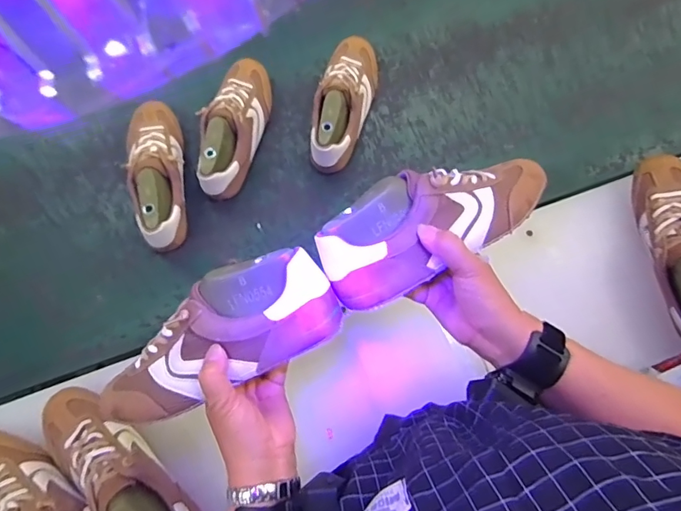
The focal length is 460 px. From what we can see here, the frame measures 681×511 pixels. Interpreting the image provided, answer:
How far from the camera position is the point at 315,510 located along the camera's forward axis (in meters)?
0.36

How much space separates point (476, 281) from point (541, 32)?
0.66 metres

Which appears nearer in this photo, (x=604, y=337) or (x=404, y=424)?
(x=404, y=424)

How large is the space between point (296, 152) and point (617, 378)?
56.0cm

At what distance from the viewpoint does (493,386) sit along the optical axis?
38.4cm

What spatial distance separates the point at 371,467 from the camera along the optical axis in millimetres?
380

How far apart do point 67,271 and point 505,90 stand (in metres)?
0.80

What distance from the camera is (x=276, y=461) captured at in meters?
0.39

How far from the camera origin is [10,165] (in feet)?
2.59

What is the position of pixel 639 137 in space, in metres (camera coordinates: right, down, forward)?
(0.504, -0.200, 0.758)

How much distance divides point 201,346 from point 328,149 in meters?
0.38

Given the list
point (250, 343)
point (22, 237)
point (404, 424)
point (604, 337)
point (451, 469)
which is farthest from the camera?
point (22, 237)

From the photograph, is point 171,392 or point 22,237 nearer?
point 171,392

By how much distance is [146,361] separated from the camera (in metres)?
0.43

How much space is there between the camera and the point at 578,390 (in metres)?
0.38

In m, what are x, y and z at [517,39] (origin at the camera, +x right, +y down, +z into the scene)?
(0.328, -0.402, 0.821)

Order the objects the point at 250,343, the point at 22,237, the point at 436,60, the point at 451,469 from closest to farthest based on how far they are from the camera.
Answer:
the point at 451,469 < the point at 250,343 < the point at 22,237 < the point at 436,60

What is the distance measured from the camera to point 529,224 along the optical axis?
26.52 inches

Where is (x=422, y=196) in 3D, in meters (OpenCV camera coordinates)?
(0.074, -0.054, 0.410)

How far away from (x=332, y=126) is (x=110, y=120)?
412 millimetres

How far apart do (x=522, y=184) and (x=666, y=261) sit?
0.852ft

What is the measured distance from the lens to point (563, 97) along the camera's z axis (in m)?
0.78

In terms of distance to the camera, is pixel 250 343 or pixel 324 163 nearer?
pixel 250 343
